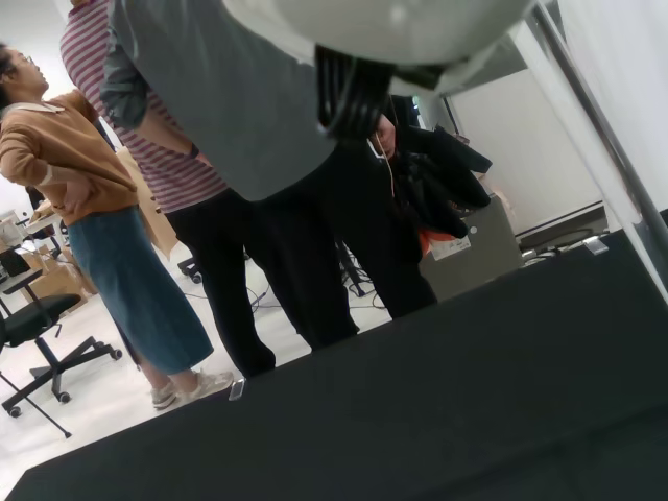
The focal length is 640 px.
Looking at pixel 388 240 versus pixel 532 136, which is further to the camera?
pixel 532 136

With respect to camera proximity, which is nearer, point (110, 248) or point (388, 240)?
point (388, 240)

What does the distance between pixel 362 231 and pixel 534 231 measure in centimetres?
113.6

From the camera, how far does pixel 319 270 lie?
69.17 inches

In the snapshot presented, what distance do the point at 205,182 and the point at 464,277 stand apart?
38.11 inches

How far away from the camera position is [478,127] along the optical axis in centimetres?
240.4

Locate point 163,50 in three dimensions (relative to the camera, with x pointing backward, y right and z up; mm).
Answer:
(-1387, -375, 435)

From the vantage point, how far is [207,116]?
145.9 cm

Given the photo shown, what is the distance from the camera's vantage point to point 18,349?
4822 mm

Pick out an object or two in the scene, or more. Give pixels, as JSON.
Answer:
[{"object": "rod", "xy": [612, 144]}]

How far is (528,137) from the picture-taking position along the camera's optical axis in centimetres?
239.9

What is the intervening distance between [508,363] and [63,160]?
1.915 m

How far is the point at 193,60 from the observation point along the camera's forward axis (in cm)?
139.3

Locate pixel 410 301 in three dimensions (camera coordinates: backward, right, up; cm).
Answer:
(-168.9, 19.5, -13.2)

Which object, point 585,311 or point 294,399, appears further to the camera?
point 294,399

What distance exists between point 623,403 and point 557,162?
6.690 feet

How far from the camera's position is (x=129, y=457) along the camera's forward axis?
828 millimetres

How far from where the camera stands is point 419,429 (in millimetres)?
617
